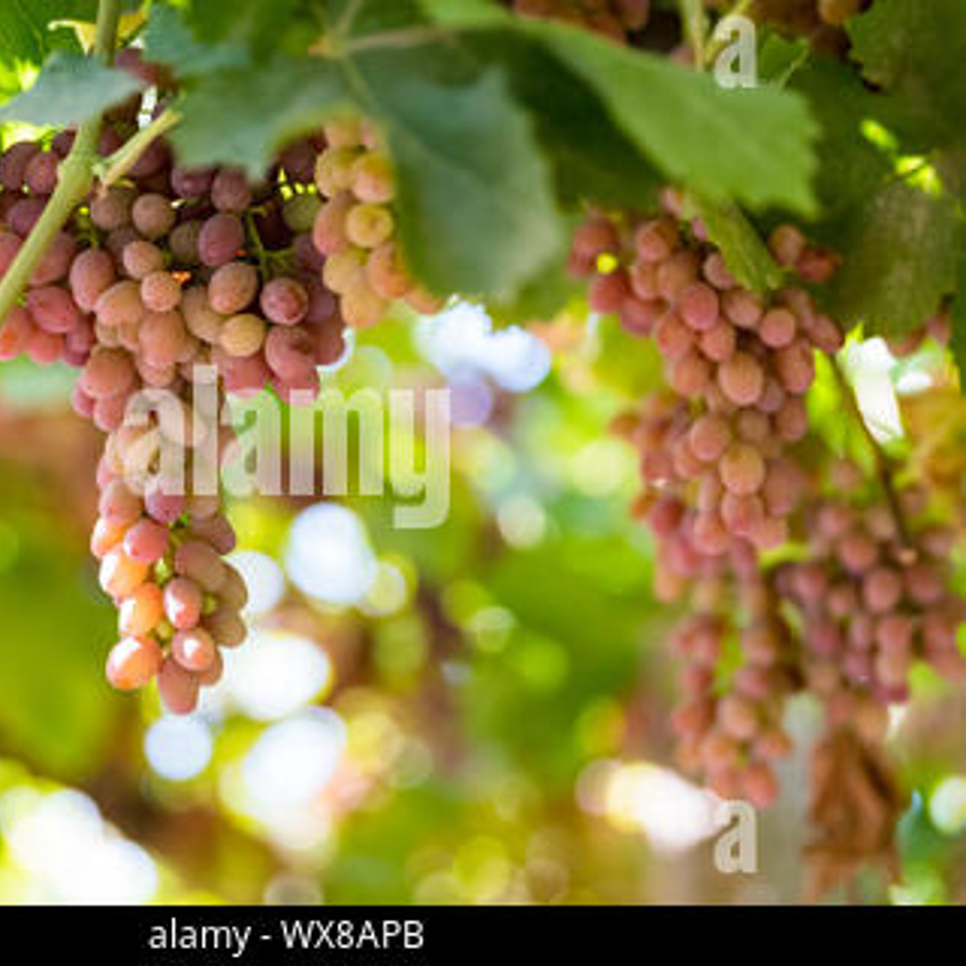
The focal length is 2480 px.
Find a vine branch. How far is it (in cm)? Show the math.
Position in the image: (876, 454)
Opposite edges: (834, 357), (910, 547)
Apparent size = √((910 - 834)² + (547 - 357)²) = 205 px
Physical size ≈ 9.8 cm
Distance from the camera = focal length × physical size / apparent size = 2480 × 9.8 / 205 = 118.6 cm
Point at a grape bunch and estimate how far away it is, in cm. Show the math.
Position in the image: (167, 366)
Opposite edges: (137, 64), (179, 710)
Apparent size = √((179 - 137)² + (710 - 64)²) = 647 px
Physical size ≈ 25.0 cm
Distance from the camera = focal length × physical size / apparent size = 2480 × 25.0 / 647 = 95.8 cm
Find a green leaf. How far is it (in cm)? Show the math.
Position in the image: (695, 122)
Opposite edges: (514, 22), (810, 182)
Apparent size = √((810 - 514)² + (182 - 22)²) = 336 px
Physical size ≈ 11.2 cm
Distance from the camera = focal length × physical size / apparent size = 2480 × 11.2 / 336 = 82.7 cm
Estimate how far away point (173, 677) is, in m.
0.941
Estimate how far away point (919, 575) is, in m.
1.176
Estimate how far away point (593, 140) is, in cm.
87.4
